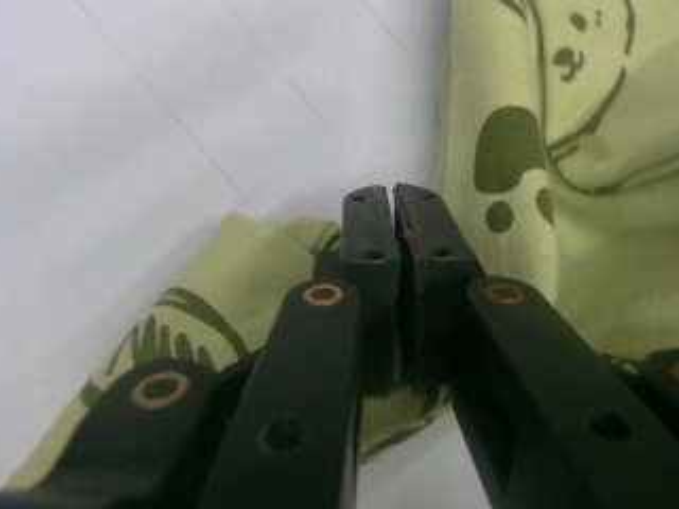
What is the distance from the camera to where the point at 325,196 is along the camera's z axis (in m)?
0.123

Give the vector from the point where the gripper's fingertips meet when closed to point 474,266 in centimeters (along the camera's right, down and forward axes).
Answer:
(1.3, 0.7, -2.6)

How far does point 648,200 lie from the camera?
107 millimetres

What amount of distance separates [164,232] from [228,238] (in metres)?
0.019

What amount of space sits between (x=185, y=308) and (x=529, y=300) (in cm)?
7.0

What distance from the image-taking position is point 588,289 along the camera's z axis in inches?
4.36

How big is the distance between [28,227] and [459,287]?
0.105m

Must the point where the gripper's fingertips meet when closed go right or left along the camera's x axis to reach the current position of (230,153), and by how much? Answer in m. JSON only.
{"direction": "left", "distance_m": 0.039}

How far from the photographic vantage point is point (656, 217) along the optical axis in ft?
0.348

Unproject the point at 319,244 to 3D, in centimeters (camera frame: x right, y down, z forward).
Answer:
(-0.5, -0.2, 11.4)

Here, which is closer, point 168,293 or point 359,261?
point 359,261

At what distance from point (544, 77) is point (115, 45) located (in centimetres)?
11.1

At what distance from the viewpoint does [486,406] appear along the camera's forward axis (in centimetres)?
7.0

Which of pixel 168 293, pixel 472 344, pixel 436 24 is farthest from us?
pixel 436 24

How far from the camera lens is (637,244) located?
0.108 meters

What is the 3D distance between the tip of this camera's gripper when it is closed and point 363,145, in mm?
30

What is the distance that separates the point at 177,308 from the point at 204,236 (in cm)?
2.5

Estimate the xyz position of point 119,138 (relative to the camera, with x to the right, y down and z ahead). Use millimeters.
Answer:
(-56, -30, 121)

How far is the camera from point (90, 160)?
0.393 ft

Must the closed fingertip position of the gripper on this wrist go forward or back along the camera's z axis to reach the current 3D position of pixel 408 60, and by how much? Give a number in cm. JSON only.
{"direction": "forward", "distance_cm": 1.9}

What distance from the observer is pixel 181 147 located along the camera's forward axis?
0.398ft

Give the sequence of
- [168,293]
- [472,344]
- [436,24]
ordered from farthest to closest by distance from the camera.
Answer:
[436,24] → [168,293] → [472,344]

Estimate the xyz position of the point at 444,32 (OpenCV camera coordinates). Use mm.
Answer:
(30, -62, 128)

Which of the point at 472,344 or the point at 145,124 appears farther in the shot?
the point at 145,124

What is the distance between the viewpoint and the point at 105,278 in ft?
0.386

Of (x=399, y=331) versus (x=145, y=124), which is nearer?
(x=399, y=331)
